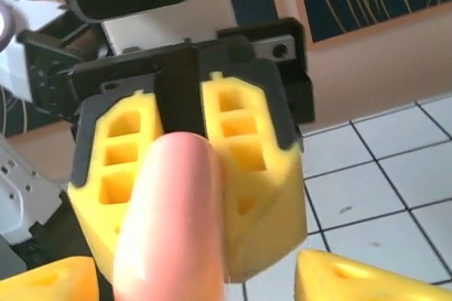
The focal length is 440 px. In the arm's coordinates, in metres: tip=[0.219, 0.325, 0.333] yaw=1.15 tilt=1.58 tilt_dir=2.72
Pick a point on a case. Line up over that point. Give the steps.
Case: at (168, 255)
Spot straight below the gripper: (193, 276)
Gap right in the image ≈ -0.001 m
Gap up in the image ≈ -0.008 m (measured parallel to the ground, though from here the point appears above the landing spot)
Image right, in the arm's axes = (cos(yaw), sin(yaw)) = (cos(1.15), sin(1.15)) = (0.408, 0.913)
Image up, in the arm's axes = (-sin(yaw), cos(yaw)) = (-0.913, 0.408)
Move = gap right * image right + gap up * image up = -0.001 * (0.408, 0.913) + (-0.008) * (-0.913, 0.408) = (0.007, -0.004) m
Target = tip + move = (0.219, 0.325) + (0.007, -0.004) = (0.226, 0.321) m
Distance to move = sqrt(0.007^2 + (-0.004)^2) = 0.008 m
Lined up before moving (within 0.02 m)? 0.008 < 0.02, so yes
